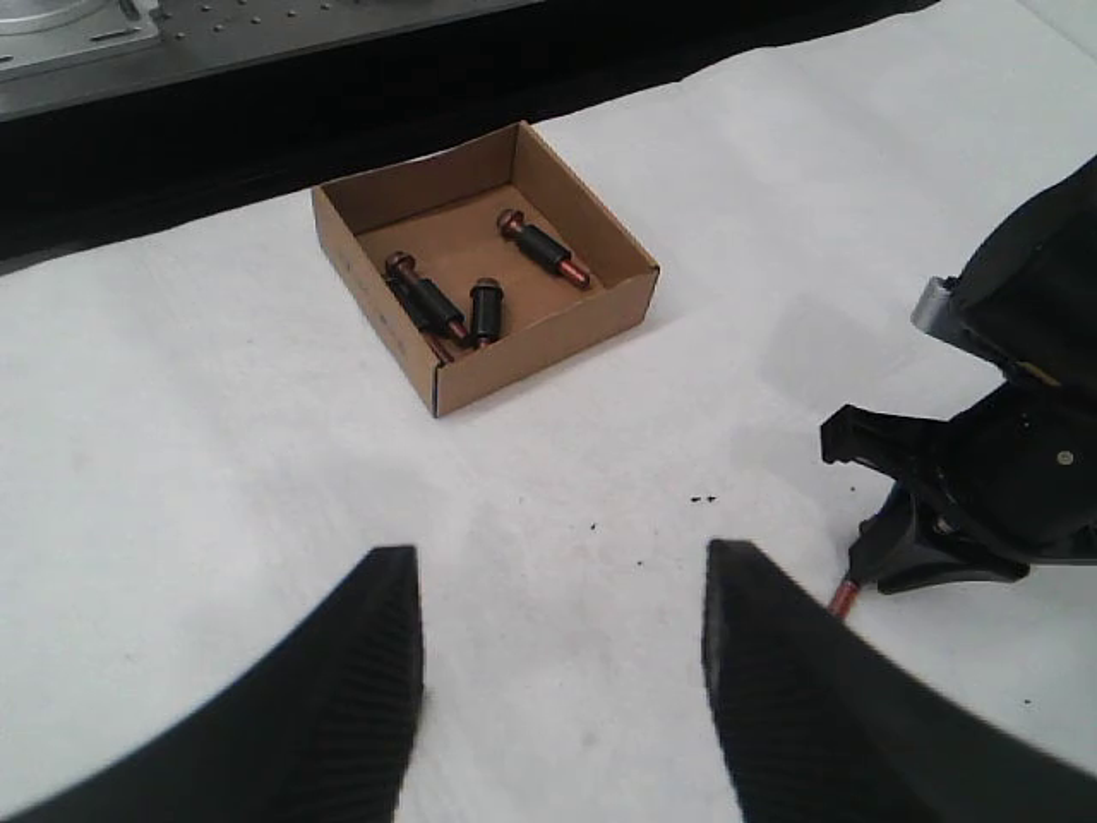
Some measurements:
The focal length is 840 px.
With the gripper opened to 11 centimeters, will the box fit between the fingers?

No.

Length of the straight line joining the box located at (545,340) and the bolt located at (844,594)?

20.3 centimeters.

